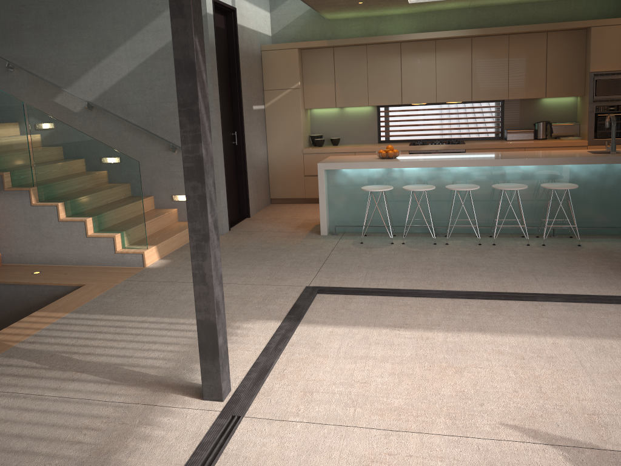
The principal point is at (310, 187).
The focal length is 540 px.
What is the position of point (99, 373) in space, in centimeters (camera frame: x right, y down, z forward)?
(-134, 117, 340)

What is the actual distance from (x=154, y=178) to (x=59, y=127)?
155cm

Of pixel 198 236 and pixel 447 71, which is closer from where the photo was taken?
pixel 198 236

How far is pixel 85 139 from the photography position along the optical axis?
5.66 m

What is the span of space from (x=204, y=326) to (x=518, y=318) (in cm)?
237

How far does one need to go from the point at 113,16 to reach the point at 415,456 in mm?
6249

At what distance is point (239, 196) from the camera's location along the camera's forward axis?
785cm

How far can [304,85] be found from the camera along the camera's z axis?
28.5 ft

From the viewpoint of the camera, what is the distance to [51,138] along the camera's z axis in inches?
226

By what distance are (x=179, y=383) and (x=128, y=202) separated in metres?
2.88

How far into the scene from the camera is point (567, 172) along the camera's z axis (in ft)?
19.8

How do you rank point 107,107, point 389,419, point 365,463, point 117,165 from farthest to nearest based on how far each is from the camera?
point 107,107, point 117,165, point 389,419, point 365,463

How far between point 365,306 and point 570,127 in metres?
5.45

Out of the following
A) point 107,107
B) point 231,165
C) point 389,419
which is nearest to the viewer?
point 389,419

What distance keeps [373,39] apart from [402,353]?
5681mm

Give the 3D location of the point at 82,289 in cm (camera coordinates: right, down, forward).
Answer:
(-215, 95, 505)

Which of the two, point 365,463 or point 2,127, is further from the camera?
point 2,127

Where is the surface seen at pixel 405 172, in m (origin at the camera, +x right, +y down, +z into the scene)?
(1.14, -0.19, 6.45)

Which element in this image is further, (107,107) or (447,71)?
(447,71)

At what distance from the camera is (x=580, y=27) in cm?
745

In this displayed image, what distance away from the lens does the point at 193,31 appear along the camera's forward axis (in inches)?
106

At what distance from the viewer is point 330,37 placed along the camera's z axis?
8.85 meters

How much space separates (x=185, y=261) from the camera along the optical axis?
578 cm
